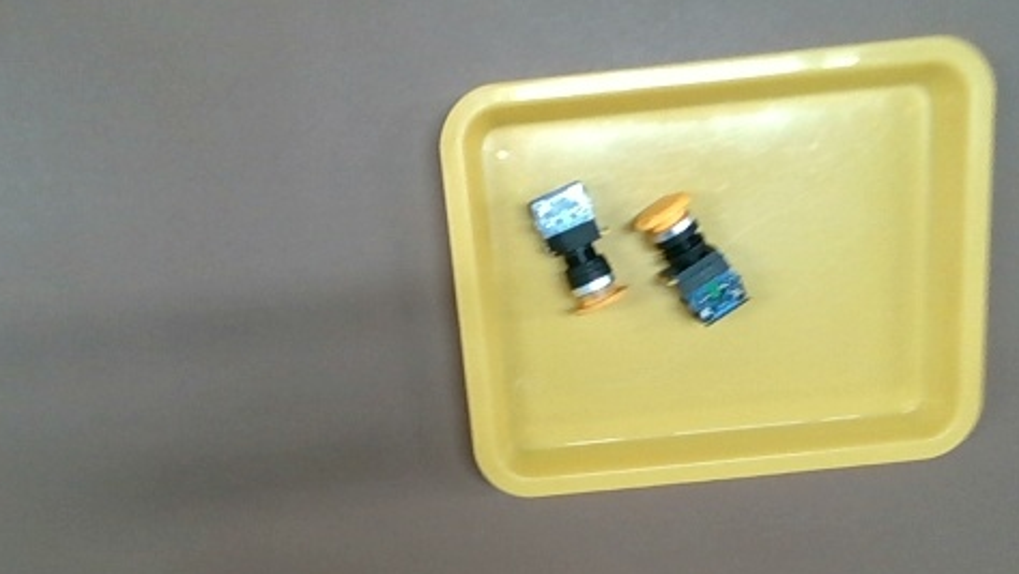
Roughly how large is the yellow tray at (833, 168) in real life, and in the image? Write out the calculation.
True size ≈ 33.9 cm
Edges: (456, 298), (988, 241)
Apparent size = sqrt((988 - 456)^2 + (298 - 241)^2) = 535 px
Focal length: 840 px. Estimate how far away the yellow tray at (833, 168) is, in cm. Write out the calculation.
Depth = focal length * true size / apparent size = 840 * 33.9 / 535 = 53.2 cm
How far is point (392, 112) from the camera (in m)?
0.524
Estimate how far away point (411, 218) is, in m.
0.540
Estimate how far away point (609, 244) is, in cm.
54.3
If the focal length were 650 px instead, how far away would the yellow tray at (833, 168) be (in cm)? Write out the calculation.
Depth = focal length * true size / apparent size = 650 * 33.9 / 535 = 41.2 cm
